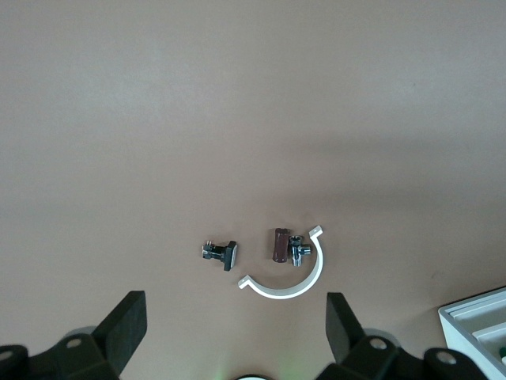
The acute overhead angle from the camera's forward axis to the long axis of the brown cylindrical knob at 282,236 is 8°.
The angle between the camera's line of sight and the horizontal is 76°.
